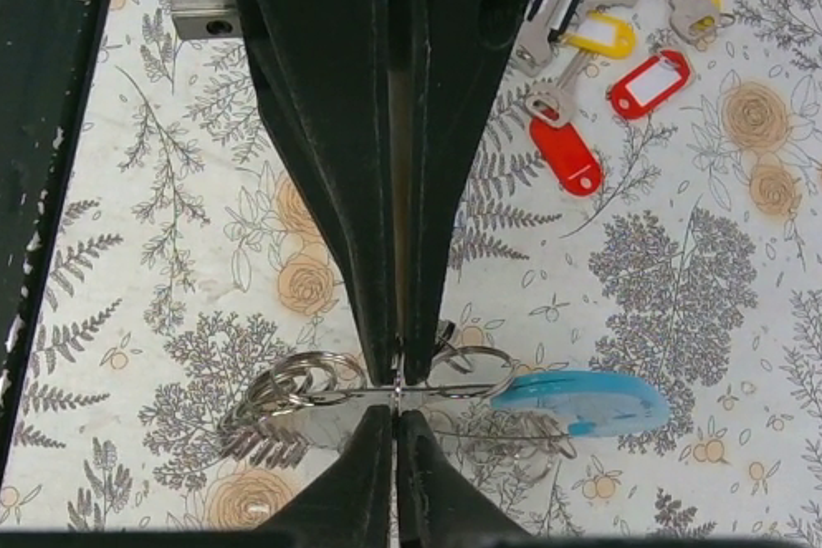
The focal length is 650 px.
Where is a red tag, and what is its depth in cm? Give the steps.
Pixel: (561, 146)
Opposite edges: (547, 124), (593, 193)
Apparent span = √((593 − 547)² + (193 − 124)²) = 83 px
Real span ≈ 4.2 cm
Distance = focal length × real span / apparent span = 650 × 4.2 / 83 = 32.9 cm
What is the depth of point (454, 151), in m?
0.12
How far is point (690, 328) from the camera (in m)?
0.32
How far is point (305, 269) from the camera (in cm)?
30.3
